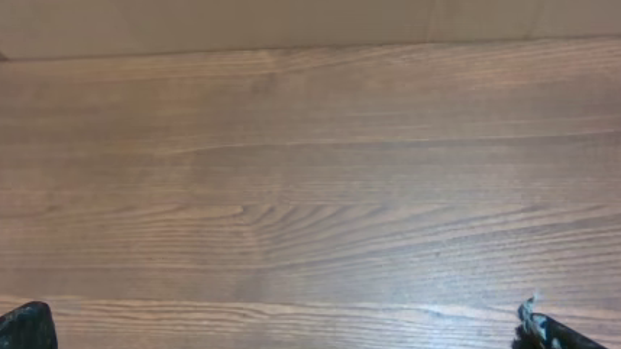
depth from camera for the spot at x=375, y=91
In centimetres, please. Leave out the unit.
67.4
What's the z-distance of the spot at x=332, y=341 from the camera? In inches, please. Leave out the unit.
21.2
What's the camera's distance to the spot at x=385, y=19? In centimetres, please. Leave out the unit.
66.6
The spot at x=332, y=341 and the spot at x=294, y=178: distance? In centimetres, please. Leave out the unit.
20.8
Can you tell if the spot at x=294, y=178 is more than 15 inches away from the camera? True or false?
true
